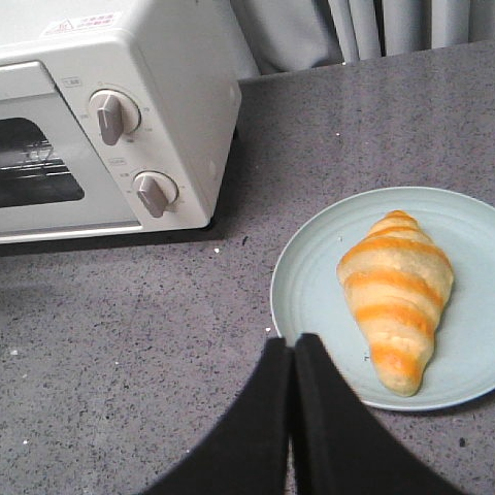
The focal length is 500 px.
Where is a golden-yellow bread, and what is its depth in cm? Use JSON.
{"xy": [394, 275], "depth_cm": 35.2}
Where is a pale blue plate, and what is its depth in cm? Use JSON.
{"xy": [491, 332], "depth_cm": 35.7}
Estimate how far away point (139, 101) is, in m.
0.360
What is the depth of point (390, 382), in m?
0.329
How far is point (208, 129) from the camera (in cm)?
46.0
